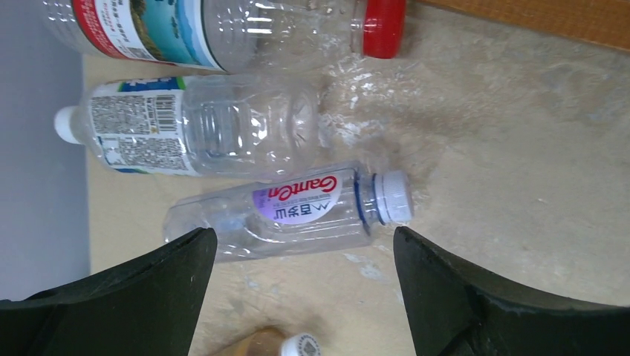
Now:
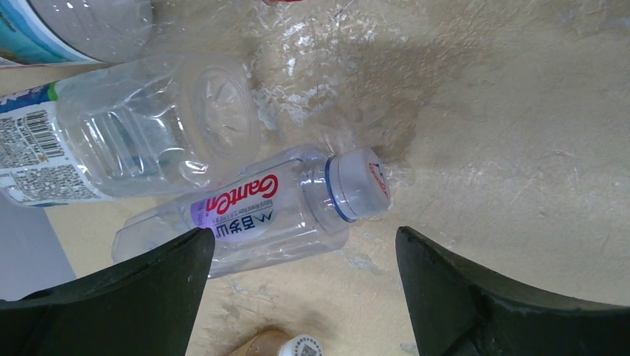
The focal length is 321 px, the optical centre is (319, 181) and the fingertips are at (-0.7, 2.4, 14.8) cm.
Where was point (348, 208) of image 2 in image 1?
[386, 212]
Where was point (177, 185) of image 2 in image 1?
[259, 169]
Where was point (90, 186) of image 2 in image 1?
[185, 159]
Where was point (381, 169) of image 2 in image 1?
[412, 188]
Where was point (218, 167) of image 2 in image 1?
[295, 161]
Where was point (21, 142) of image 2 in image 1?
[143, 115]
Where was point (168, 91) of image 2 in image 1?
[279, 99]
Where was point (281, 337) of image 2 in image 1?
[281, 337]
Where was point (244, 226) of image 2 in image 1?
[301, 212]
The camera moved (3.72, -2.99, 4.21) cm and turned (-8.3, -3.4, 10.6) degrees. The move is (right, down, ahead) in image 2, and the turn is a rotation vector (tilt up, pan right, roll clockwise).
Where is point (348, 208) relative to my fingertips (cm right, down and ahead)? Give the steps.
In image 1: (386, 212)
Lens distortion: small
With the camera's turn undone = (386, 212) rotated by (8.3, 3.4, -10.6) degrees = (406, 151)
Shift in x = 406 − 348 = 58 px
Pixels from centre = 406 − 319 = 87 px
Depth = (focal length × move right − pixels from centre × move ahead) ÷ shift = (321 × 3.72 − 87 × 4.21) ÷ 58 = (1194.12 − 366.27) ÷ 58 = 827.85 ÷ 58 = 14.3 cm
Right of the camera = (x − centre x) × depth ÷ focal length = (348 − 319) × 14.3 ÷ 321 = 1.3 cm
Down from the camera = (y − centre y) × depth ÷ focal length = (208 − 181) × 14.3 ÷ 321 = 1.2 cm
From the fingertips = (right, down, depth) − fingertips = (1.3, 1.2, 14.3) − (-0.7, 2.4, 14.8) = (2.0, -1.2, -0.5) cm
Between the fingers? maybe
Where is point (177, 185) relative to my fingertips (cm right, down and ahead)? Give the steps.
In image 1: (259, 169)
Lens distortion: small
With the camera's turn undone = (259, 169) rotated by (8.3, 3.4, -10.6) degrees = (272, 132)
Shift in x = 272 − 177 = 95 px
Pixels from centre = 272 − 319 = -47 px
Depth = (focal length × move right − pixels from centre × move ahead) ÷ shift = (321 × 3.72 − (-47) × 4.21) ÷ 95 = (1194.12 − (-197.87)) ÷ 95 = 1391.99 ÷ 95 = 14.7 cm
Right of the camera = (x − centre x) × depth ÷ focal length = (177 − 319) × 14.7 ÷ 321 = -6.5 cm
Down from the camera = (y − centre y) × depth ÷ focal length = (185 − 181) × 14.7 ÷ 321 = 0.2 cm
From the fingertips = (right, down, depth) − fingertips = (-6.5, 0.2, 14.7) − (-0.7, 2.4, 14.8) = (-5.8, -2.2, -0.1) cm
Between the fingers? no
